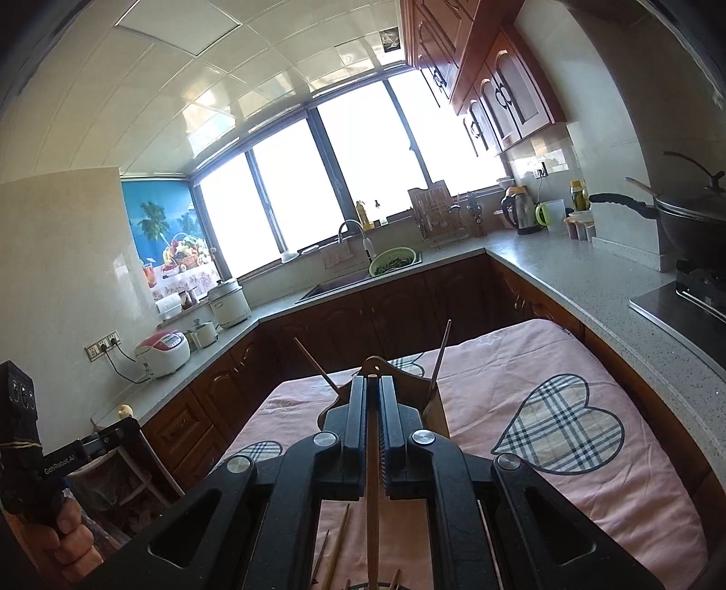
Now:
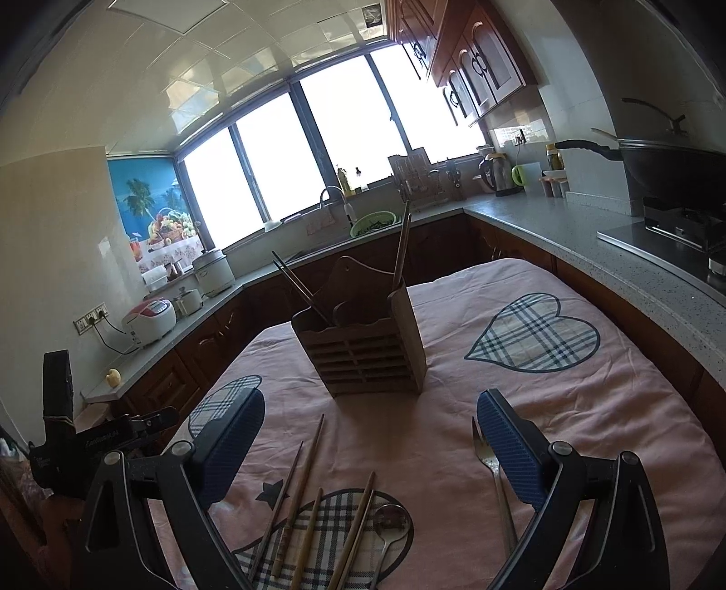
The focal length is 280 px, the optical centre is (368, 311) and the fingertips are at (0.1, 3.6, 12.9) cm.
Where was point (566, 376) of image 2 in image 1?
[587, 480]
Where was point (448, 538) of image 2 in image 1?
out of view
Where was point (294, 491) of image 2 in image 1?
[322, 579]
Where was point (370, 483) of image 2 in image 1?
[395, 579]
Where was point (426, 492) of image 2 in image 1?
out of view
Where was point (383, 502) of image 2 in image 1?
out of view
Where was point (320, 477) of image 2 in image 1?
[347, 568]
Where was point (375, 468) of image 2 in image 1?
[400, 565]
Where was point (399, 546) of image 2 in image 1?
out of view
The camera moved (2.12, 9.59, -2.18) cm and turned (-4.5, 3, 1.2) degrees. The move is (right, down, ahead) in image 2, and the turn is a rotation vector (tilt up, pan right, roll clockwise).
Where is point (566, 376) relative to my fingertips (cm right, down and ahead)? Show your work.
Match in image 1: (587, 480)
Lens distortion: too large to triangulate
Estimated depth ≈ 24.1 cm
Right of the camera ≈ 21.4 cm
Down from the camera ≈ 7.0 cm
Offset = (right, down, depth) - fingertips = (21.4, 7.0, 24.1) - (0.1, 3.6, 12.9) = (21.3, 3.4, 11.2) cm
Between the fingers? no
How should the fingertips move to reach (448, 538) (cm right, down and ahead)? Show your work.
Match in image 1: out of view, so can't triangulate
Estimated depth ≈ 15.5 cm
Right of the camera ≈ 6.1 cm
Down from the camera ≈ 17.5 cm
Offset = (right, down, depth) - fingertips = (6.1, 17.5, 15.5) - (0.1, 3.6, 12.9) = (6.0, 13.9, 2.6) cm
Between the fingers? no
